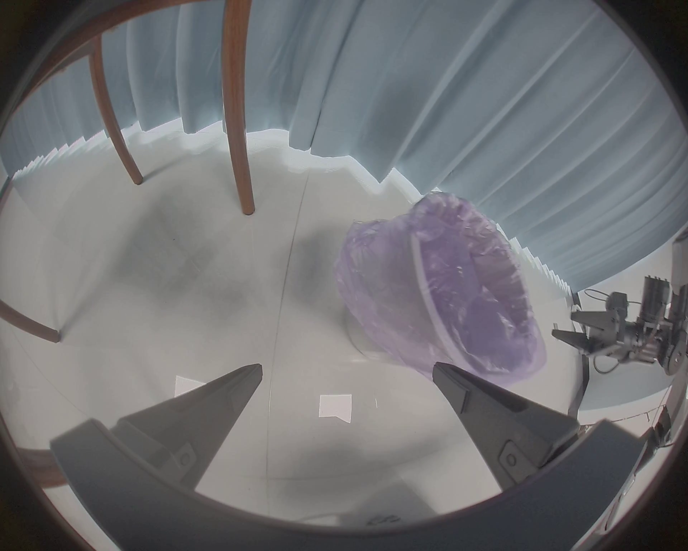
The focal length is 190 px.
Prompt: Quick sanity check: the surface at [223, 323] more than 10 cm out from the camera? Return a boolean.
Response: True

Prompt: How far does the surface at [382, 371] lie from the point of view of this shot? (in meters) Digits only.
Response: 0.342

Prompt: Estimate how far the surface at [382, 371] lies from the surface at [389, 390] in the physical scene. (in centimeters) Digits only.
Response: 4.3

